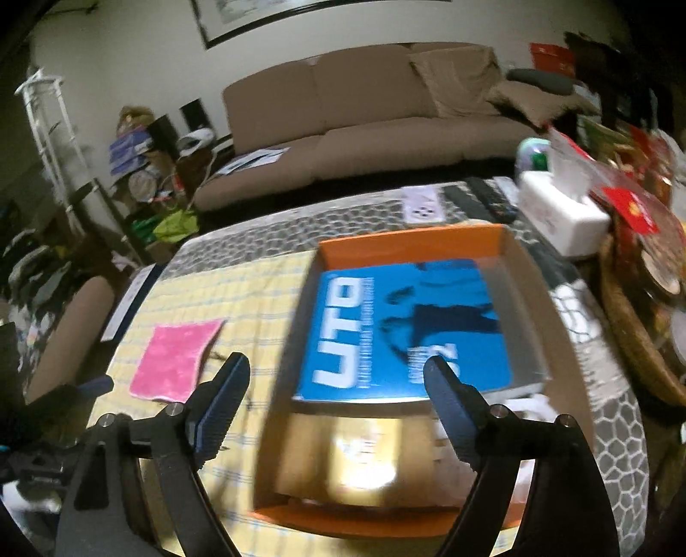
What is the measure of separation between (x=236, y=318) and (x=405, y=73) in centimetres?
155.0

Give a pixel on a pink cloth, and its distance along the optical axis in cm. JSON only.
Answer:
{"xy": [176, 360], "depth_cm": 34.6}

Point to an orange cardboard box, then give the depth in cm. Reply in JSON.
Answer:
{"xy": [407, 239], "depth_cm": 30.5}

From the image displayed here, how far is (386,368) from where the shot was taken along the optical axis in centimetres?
21.8

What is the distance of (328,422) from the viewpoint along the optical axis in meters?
0.194

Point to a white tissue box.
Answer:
(562, 218)

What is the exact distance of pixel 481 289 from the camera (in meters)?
0.250

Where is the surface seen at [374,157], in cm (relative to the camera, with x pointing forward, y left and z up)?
(94.1, -14.6, 49.5)

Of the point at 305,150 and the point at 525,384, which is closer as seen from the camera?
the point at 525,384

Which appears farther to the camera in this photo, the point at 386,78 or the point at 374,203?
the point at 386,78

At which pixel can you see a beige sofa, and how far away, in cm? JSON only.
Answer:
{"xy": [365, 128], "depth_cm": 117.0}

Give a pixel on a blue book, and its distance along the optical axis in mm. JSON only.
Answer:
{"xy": [407, 330], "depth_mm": 240}

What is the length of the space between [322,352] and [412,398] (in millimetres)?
95

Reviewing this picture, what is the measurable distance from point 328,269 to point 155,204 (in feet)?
4.619

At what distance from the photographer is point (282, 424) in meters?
0.192

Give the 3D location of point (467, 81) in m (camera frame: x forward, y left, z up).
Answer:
(1.014, -0.730, 1.136)

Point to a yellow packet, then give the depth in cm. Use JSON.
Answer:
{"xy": [360, 459], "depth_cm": 16.5}

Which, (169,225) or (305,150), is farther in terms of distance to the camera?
(169,225)

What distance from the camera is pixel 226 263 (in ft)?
1.741

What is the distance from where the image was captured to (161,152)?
1364mm

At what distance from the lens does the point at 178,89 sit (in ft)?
4.029

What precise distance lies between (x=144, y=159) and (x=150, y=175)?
7.05 inches

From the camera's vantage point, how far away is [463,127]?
0.932 m
